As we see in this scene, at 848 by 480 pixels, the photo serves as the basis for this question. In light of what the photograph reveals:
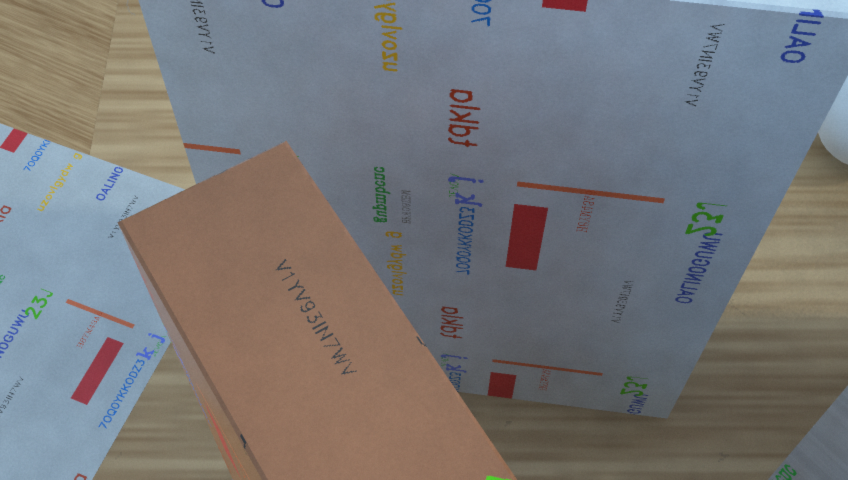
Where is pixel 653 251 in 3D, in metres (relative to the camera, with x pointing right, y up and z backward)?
(0.062, -0.003, -0.303)

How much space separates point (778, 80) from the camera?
237 mm

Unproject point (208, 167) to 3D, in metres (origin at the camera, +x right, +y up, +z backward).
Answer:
(-0.057, 0.019, -0.297)

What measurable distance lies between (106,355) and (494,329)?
15.1cm

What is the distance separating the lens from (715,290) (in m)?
0.317

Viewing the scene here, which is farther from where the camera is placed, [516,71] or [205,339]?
[516,71]

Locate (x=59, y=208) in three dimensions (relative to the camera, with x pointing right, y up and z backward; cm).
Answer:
(-14.6, 1.3, -44.5)

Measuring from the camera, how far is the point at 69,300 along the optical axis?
0.424 m

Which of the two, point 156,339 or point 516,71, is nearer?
point 516,71

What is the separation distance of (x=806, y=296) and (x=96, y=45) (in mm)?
315

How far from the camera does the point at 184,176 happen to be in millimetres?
453

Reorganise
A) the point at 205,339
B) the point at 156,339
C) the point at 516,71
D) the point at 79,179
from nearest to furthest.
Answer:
the point at 205,339 < the point at 516,71 < the point at 156,339 < the point at 79,179

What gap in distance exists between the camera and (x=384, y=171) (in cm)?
28.7

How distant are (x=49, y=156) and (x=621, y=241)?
262mm

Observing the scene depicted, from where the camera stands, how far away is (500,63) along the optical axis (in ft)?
0.801

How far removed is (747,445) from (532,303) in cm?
11.4

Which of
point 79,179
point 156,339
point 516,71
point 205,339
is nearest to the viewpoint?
point 205,339

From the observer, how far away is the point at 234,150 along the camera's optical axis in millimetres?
288

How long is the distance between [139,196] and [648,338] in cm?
21.5

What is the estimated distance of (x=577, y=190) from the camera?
11.13 inches

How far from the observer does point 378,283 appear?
0.205 m

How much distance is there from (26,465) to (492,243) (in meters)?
0.194

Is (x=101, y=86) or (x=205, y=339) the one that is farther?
(x=101, y=86)
